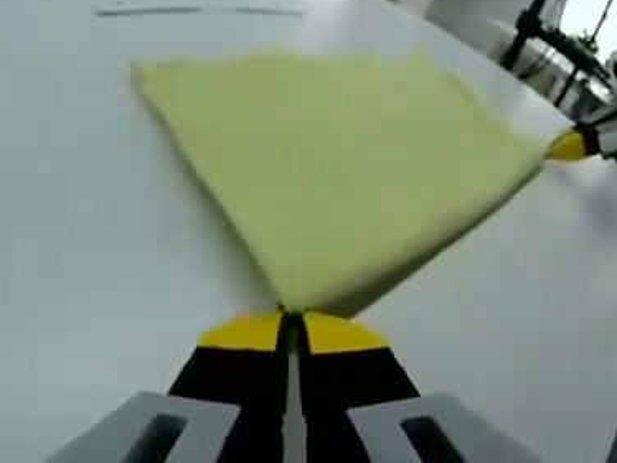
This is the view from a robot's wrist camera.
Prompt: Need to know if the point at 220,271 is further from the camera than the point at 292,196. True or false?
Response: False

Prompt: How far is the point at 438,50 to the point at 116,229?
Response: About 564 millimeters

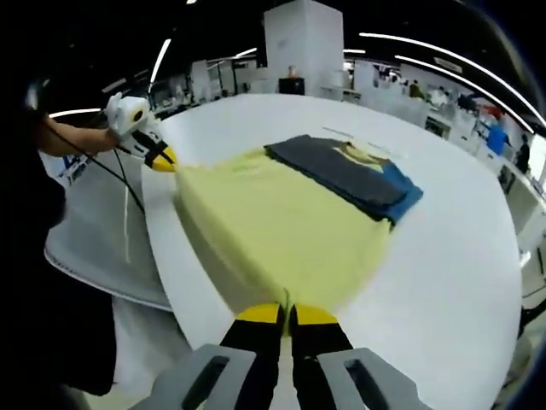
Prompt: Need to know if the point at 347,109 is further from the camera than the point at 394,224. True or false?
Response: True

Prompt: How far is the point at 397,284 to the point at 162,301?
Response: About 287 millimeters

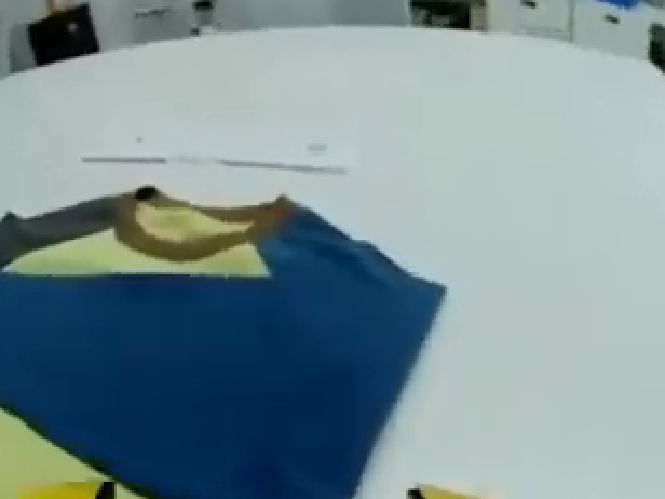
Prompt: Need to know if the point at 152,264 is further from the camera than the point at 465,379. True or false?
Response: True

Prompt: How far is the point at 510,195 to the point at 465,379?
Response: About 168 millimeters

